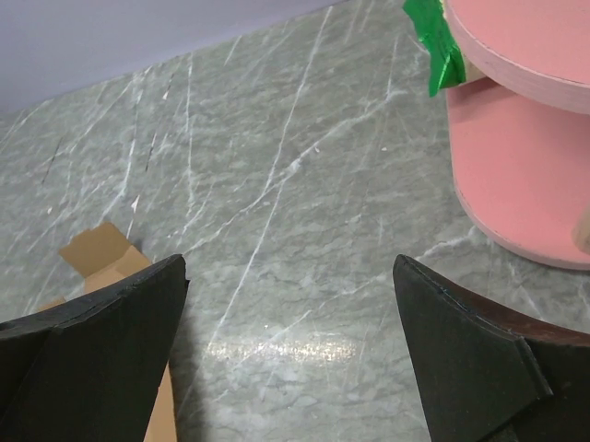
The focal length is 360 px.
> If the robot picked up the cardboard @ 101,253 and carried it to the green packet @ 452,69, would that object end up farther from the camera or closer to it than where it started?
closer
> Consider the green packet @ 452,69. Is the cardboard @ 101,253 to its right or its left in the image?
left
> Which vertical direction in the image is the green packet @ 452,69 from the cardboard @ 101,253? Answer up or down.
up
